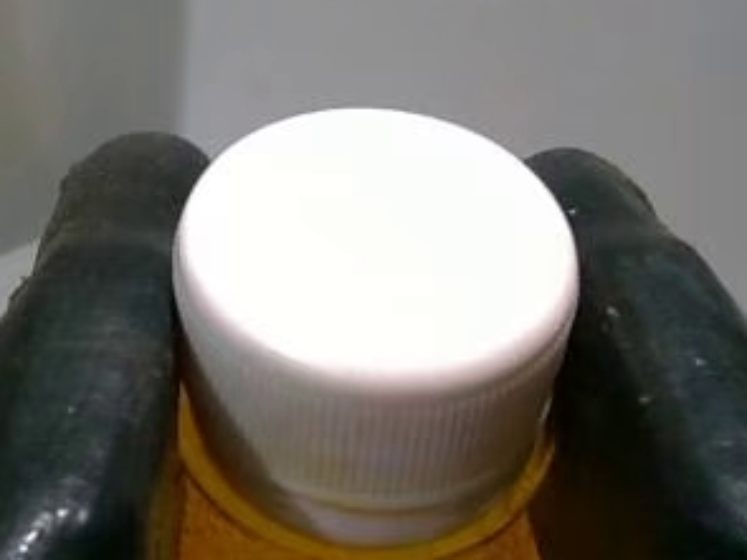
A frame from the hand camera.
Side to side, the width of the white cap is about 2.6 cm.
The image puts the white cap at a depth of 6.8 cm.
